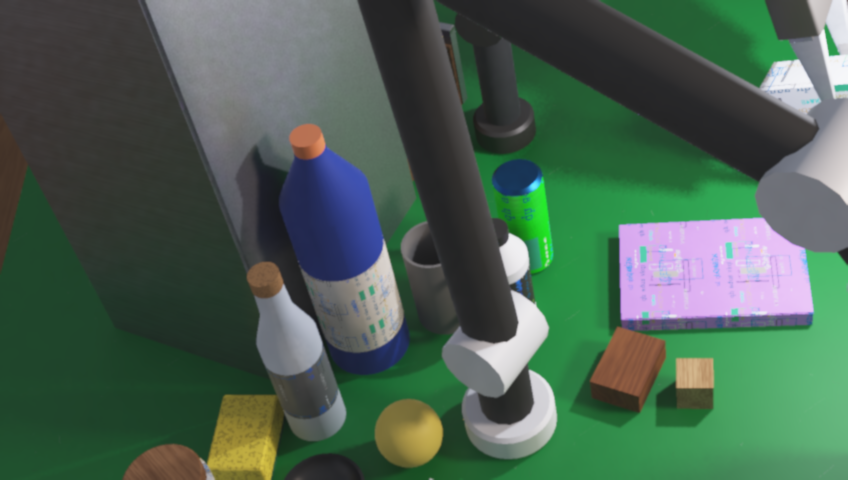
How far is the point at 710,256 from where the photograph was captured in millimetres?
1442

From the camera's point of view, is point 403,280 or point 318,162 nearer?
point 318,162

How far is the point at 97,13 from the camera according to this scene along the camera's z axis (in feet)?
3.600

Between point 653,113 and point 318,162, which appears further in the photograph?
point 318,162

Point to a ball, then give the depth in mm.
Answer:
(408, 433), 1304 mm

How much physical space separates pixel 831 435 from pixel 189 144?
2.176ft

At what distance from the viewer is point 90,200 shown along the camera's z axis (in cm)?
133.9

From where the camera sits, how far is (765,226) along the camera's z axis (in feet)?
4.783

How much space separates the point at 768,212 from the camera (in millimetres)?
894

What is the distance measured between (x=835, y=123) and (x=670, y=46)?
0.117 m

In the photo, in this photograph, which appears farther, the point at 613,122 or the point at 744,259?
the point at 613,122

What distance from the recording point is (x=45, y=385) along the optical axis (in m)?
1.497

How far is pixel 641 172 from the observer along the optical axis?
5.140ft

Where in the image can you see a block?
(628, 369)

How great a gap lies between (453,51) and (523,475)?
54.4 centimetres

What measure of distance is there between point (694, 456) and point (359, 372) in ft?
1.178

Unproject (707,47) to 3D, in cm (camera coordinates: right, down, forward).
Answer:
(35.3, -24.0, 169.0)

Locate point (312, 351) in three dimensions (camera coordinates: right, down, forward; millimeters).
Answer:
(-107, 107, 1299)

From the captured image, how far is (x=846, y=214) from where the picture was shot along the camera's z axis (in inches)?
33.54
